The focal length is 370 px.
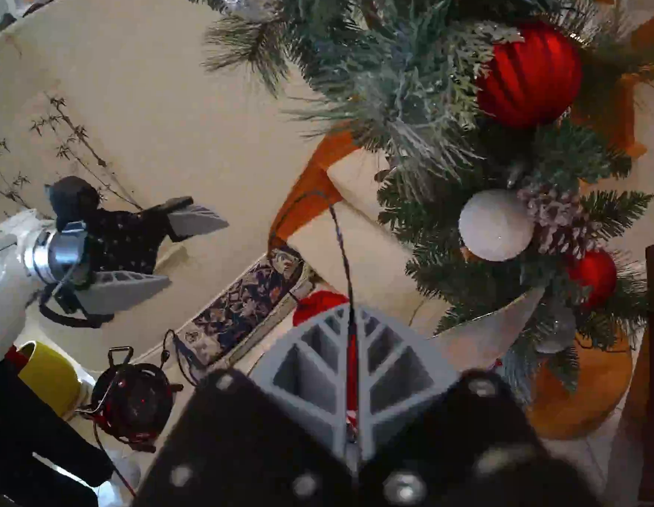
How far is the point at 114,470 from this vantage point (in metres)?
1.382

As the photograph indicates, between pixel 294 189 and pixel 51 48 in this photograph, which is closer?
pixel 51 48

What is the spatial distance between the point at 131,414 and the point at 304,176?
128.5 centimetres

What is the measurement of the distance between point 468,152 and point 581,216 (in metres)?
0.162

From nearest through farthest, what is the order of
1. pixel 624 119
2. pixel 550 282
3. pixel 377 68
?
pixel 377 68 < pixel 550 282 < pixel 624 119

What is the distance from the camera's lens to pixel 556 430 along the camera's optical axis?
0.775 metres

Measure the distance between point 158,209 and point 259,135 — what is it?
54.00 inches

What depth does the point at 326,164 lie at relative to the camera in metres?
1.819

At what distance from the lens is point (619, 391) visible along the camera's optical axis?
0.705 m

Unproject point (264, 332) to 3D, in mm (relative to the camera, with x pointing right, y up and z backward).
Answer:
(-280, -353, -1642)

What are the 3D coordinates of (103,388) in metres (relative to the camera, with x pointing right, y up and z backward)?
(-0.864, -0.532, -1.370)

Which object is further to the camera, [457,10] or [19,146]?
[19,146]

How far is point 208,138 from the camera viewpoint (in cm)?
152.5

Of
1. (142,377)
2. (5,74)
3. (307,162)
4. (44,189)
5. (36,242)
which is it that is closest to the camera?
(36,242)

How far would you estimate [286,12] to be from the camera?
1.003ft

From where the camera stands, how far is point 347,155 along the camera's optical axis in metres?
1.795

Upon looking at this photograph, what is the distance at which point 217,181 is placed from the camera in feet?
5.291

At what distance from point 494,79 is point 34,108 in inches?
61.82

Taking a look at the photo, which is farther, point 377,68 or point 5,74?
point 5,74

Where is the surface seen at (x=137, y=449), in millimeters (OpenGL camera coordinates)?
(-775, -807, -1440)

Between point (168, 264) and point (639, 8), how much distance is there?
5.643ft

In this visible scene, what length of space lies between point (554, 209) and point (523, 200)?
0.030 metres

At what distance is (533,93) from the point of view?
209 millimetres
